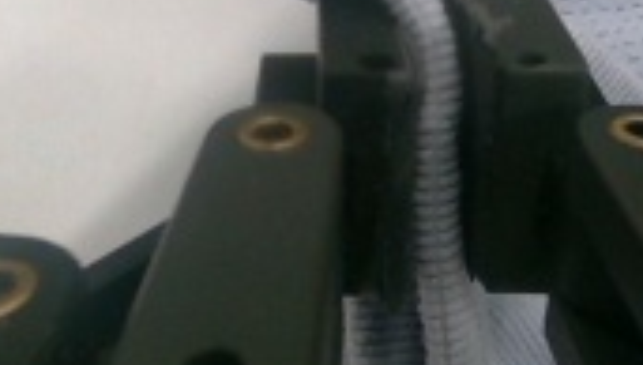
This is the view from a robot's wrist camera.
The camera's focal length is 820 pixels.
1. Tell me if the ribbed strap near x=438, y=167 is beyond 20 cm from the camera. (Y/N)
N
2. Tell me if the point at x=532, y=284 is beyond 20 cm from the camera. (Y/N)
N
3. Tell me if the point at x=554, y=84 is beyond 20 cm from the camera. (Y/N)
N
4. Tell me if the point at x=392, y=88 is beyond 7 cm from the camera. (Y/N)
Y
